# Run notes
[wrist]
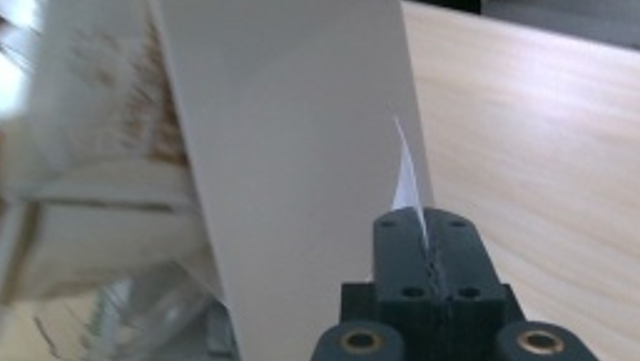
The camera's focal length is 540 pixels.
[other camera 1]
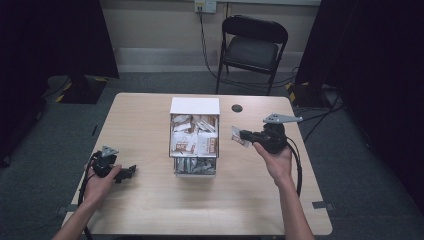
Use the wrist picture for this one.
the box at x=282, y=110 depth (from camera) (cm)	15.6
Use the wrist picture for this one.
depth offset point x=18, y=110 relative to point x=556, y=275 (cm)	-17.4
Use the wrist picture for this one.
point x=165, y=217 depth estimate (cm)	15.3
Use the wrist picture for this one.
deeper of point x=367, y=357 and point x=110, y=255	point x=110, y=255
